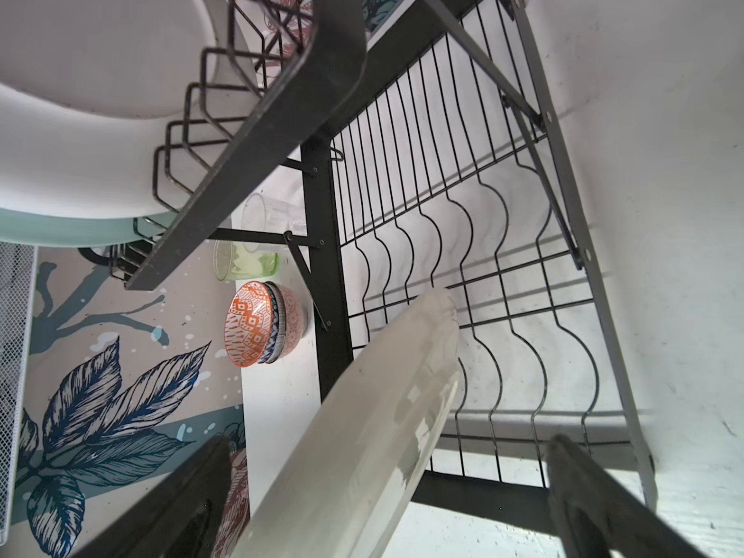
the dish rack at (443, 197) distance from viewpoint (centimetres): 32.7
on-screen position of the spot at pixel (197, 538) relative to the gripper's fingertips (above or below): below
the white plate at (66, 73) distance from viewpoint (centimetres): 15.7
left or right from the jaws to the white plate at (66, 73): left
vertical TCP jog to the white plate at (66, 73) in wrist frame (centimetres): 9.7 up
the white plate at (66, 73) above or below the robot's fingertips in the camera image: above
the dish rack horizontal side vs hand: right
